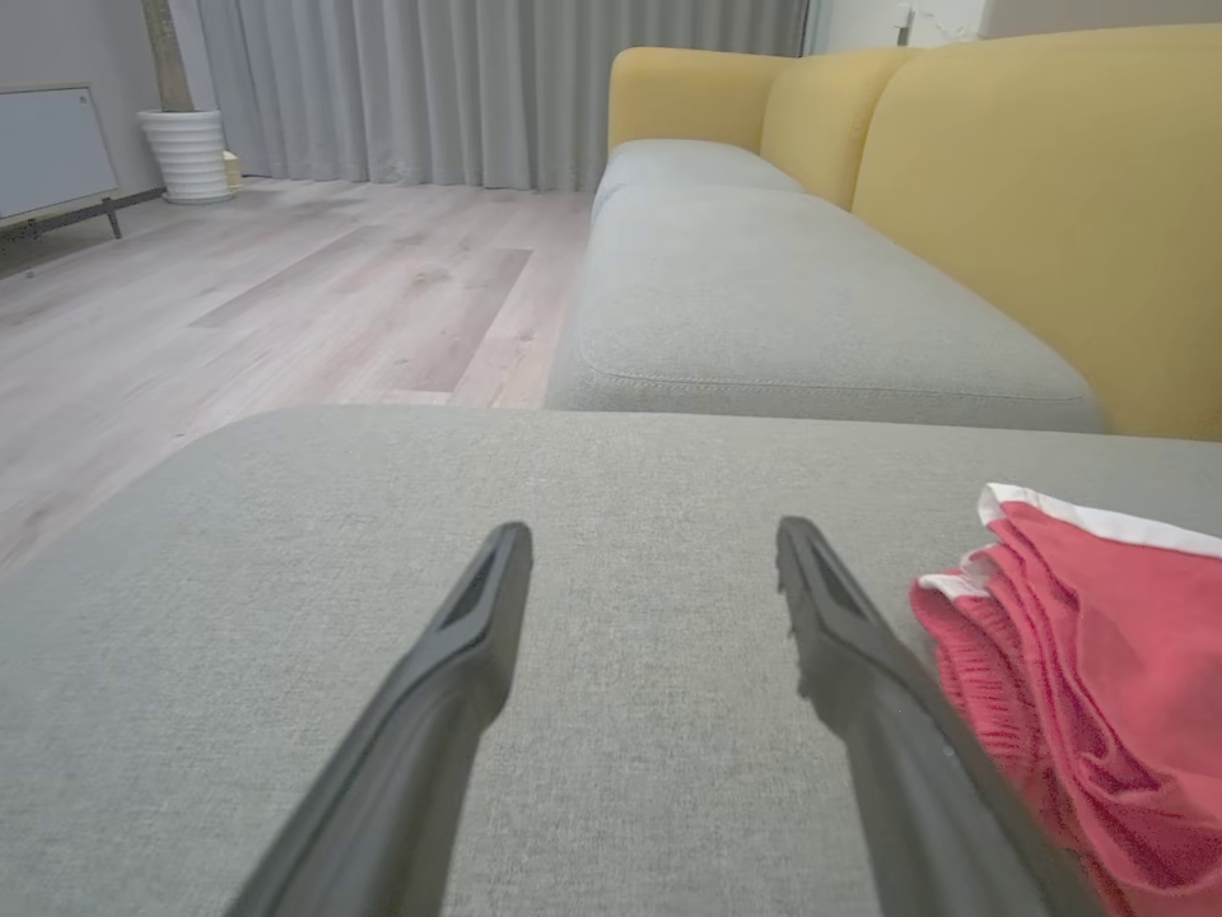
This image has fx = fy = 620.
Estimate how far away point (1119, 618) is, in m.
0.199
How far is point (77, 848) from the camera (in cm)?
17.4
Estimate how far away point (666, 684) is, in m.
0.227
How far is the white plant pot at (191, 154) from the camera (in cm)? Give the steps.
True size ≈ 27.2 cm
Endpoints: (157, 160), (222, 149)
Size in the image = √((222 - 157)² + (160 - 149)²) = 66 px
Distance = focal length · true size / size in the image = 620 · 27.2 / 66 = 255.5 cm
